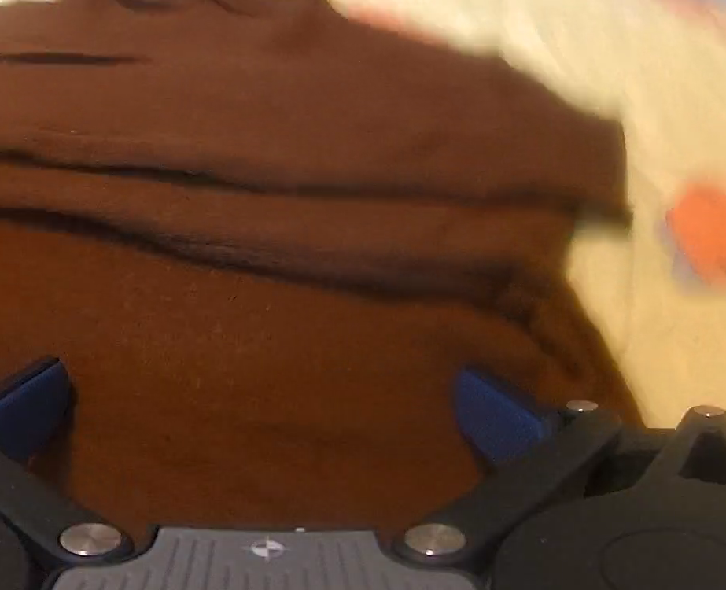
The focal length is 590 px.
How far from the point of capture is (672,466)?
76 mm

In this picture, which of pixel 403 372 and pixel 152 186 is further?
pixel 152 186

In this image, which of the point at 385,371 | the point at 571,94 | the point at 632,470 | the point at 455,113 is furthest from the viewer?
the point at 571,94

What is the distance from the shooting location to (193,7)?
333 mm

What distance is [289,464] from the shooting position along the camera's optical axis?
0.142m

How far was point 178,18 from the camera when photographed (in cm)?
31.8

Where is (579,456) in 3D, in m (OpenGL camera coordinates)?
(0.033, -0.024, -0.082)

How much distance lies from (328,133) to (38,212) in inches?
4.63

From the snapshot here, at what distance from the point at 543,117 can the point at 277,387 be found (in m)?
0.190

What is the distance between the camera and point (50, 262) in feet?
0.566

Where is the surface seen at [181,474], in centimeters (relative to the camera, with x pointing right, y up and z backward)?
(-4.3, -4.5, -13.5)

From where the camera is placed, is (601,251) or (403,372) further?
(601,251)

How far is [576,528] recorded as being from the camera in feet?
0.211

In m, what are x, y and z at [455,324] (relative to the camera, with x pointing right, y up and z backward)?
(0.028, -0.009, -0.179)

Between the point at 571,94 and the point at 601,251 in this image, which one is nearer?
the point at 601,251

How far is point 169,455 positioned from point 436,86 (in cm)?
21.4

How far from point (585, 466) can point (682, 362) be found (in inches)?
5.29

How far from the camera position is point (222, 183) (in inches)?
8.14

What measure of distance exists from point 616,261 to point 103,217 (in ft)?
0.637

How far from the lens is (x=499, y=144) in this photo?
0.789 feet

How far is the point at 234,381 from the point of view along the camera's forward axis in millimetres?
156

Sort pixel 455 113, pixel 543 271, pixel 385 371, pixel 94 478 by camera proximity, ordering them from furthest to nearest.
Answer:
pixel 455 113 > pixel 543 271 > pixel 385 371 > pixel 94 478
